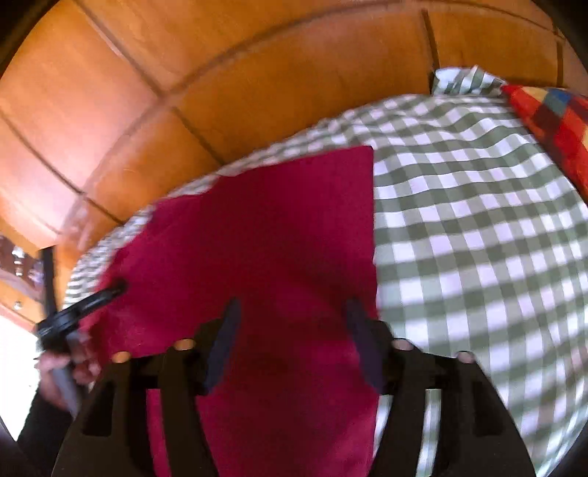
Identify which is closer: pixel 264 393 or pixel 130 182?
pixel 264 393

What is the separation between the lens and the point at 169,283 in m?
0.23

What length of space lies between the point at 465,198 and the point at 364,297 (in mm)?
124

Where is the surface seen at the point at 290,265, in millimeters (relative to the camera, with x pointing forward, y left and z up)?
(175, 3, -16)

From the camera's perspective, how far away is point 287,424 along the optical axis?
4.77 inches

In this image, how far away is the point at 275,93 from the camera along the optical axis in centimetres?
27.0

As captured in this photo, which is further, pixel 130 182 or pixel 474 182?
pixel 130 182

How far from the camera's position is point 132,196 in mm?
427

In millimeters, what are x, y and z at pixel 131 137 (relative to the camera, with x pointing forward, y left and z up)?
(300, 297, 196)

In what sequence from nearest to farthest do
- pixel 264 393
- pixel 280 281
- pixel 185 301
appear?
pixel 264 393
pixel 280 281
pixel 185 301

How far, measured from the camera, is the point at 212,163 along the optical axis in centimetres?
37.5

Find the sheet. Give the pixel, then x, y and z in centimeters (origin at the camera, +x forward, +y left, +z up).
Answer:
[478, 239], at (13.2, -14.2, 0.4)

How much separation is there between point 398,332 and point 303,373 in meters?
0.07

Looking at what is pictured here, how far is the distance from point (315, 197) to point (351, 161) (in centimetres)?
4.9

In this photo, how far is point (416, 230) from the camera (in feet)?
0.52

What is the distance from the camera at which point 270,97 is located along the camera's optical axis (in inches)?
10.85

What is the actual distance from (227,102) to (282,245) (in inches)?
9.69

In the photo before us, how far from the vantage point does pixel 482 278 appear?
0.12 meters
